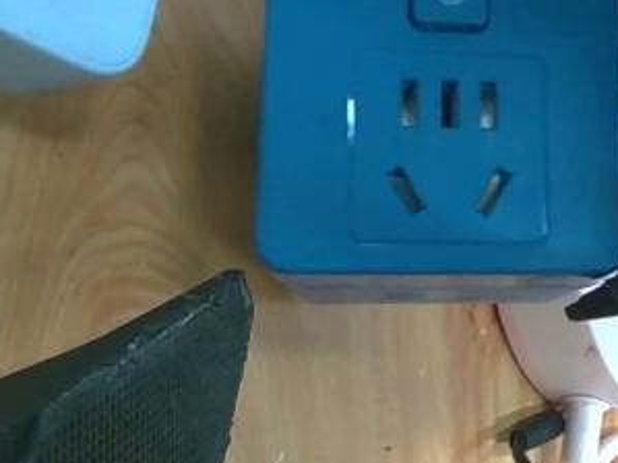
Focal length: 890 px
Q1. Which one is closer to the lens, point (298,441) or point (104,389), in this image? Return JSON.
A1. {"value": "point (104,389)"}

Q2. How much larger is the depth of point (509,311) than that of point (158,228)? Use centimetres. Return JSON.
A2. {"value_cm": 6.9}

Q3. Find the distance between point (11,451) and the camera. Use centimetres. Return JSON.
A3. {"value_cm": 9.1}

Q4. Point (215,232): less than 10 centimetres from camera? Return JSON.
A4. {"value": false}

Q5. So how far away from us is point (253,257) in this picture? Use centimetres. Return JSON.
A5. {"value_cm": 19.0}

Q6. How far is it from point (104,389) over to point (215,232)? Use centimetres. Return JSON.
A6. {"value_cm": 7.9}

